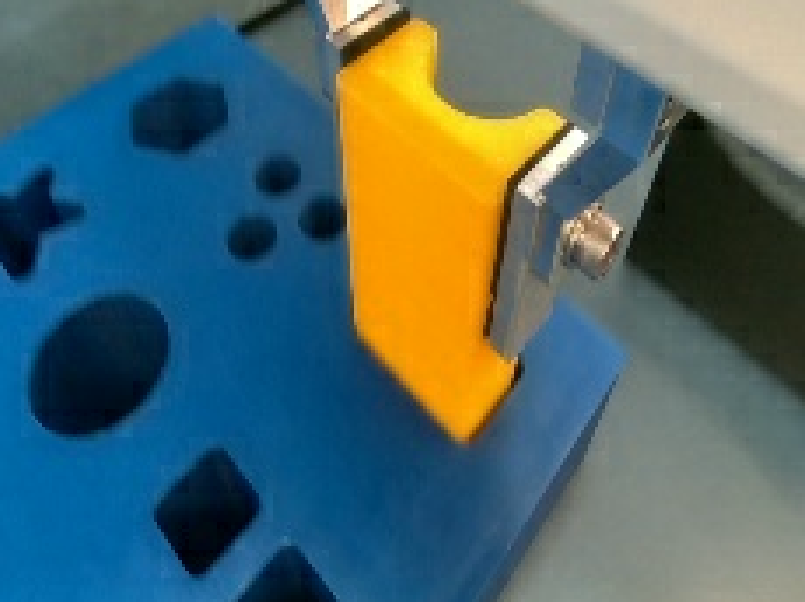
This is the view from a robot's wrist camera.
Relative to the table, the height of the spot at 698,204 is 3.9 cm.
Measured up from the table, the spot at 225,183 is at 4.9 cm.
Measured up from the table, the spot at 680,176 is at 4.3 cm.
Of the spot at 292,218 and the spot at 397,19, the spot at 397,19 is higher.
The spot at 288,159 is 4.8 cm above the table.
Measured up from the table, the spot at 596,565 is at 0.0 cm.
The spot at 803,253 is 4.5 cm above the table.
